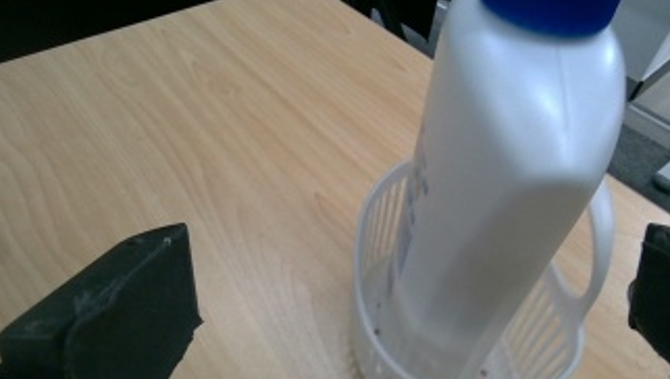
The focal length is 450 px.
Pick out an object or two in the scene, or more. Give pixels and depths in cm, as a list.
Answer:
- bottle (514, 161): 11.0 cm

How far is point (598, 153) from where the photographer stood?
0.343 feet

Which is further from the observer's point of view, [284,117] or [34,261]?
[284,117]

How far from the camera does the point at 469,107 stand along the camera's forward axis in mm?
121

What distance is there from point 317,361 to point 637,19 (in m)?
1.47

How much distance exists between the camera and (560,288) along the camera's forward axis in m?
0.19

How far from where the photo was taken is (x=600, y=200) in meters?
0.16

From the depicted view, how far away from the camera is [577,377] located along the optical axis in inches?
10.07

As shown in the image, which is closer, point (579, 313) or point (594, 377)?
point (579, 313)

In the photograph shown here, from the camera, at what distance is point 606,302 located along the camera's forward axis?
0.947 feet

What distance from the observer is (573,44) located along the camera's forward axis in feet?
0.37

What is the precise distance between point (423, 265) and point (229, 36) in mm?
414

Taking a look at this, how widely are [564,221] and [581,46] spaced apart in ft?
0.15

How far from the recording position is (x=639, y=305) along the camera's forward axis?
78mm

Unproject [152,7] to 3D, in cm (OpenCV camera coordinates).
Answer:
(-40.9, -41.1, 107.7)

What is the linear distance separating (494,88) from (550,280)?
12.3cm

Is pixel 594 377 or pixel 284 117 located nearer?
pixel 594 377

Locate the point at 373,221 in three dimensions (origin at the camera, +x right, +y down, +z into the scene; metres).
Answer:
(0.020, 0.017, 0.231)
